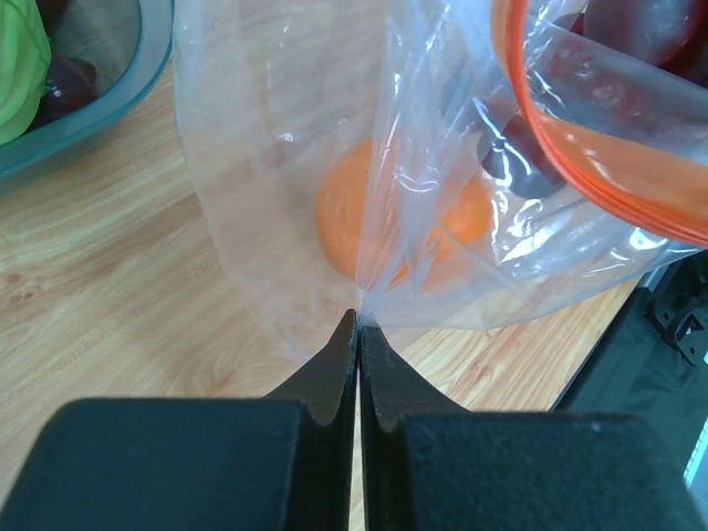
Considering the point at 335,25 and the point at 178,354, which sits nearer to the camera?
the point at 335,25

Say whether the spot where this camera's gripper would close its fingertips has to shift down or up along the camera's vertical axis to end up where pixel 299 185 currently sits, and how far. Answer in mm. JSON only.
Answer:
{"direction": "up", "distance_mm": 59}

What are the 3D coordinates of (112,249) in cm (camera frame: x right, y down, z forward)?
(-13.7, -1.1, 23.6)

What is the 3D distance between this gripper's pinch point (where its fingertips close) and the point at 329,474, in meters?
0.096

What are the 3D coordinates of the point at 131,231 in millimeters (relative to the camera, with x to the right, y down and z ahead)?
(-130, -21, 242)

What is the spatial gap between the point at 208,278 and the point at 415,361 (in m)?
0.143

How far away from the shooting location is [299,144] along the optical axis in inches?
7.94

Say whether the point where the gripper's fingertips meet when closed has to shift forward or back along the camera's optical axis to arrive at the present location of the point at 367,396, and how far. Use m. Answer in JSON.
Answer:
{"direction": "back", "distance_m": 0.068}

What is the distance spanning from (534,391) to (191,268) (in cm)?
25.5

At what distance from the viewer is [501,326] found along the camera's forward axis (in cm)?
32.4

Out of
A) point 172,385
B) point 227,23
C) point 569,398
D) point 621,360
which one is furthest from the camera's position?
point 621,360

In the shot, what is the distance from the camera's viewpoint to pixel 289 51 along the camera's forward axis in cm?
20.2

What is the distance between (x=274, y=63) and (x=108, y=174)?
0.121 meters

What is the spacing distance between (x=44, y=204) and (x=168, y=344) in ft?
0.329

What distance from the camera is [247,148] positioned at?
19.7 centimetres

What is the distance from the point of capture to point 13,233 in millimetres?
221

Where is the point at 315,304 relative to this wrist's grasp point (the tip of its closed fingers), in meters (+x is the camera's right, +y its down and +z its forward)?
(-0.019, -0.005, 0.042)

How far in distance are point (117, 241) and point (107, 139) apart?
0.205 feet

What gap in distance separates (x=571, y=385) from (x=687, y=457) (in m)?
0.128

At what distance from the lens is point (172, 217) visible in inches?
9.95

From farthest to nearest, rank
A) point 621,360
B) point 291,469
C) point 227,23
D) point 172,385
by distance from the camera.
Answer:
point 621,360
point 172,385
point 227,23
point 291,469

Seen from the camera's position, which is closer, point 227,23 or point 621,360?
point 227,23

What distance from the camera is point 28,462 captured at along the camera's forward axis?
0.031 m

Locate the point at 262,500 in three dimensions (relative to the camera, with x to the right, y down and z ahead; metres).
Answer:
(-0.007, 0.016, 0.029)

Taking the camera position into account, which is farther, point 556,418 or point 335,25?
point 335,25

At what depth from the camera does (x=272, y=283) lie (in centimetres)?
19.1

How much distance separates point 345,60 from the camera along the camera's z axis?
0.662 ft
